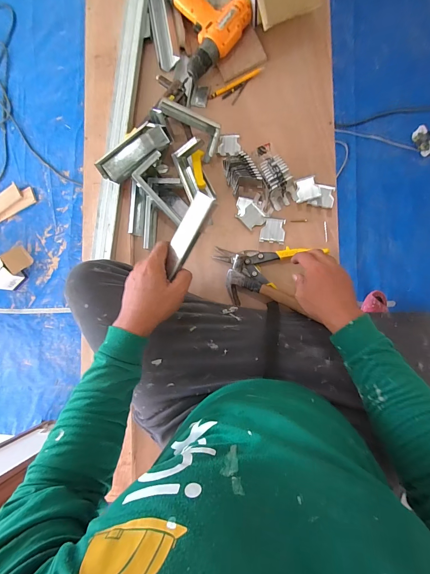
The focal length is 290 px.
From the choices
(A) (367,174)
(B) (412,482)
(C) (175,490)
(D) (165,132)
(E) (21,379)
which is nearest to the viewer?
(C) (175,490)

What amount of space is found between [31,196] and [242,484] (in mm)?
1803

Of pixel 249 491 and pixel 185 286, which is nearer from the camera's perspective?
pixel 249 491

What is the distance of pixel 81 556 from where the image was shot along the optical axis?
0.178 metres

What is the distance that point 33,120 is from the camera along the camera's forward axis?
1605 millimetres

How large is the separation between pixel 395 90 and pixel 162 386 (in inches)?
64.07

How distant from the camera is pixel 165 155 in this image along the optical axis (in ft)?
2.236

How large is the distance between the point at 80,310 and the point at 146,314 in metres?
0.197

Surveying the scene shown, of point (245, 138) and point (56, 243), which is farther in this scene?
point (56, 243)

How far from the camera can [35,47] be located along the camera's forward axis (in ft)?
5.240

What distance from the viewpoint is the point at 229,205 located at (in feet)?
2.171

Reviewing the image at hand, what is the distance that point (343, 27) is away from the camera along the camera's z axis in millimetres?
1318

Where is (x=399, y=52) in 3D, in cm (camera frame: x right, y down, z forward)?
(83.0, -105.3, 133.6)

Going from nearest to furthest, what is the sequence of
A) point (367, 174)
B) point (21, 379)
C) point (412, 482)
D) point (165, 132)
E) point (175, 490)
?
point (175, 490)
point (412, 482)
point (165, 132)
point (367, 174)
point (21, 379)

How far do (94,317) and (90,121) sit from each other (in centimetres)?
51.9

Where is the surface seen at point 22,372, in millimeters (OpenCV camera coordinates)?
(-1036, 462, 1529)

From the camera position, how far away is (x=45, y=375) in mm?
1434

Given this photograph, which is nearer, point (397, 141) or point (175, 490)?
point (175, 490)

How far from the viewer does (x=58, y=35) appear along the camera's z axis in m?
1.602

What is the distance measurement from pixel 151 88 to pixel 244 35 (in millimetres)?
248

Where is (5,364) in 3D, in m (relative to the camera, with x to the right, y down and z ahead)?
(-1.162, 0.434, 1.571)

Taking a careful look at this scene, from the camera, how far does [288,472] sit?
0.250 metres

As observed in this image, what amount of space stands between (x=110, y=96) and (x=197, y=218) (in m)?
0.532
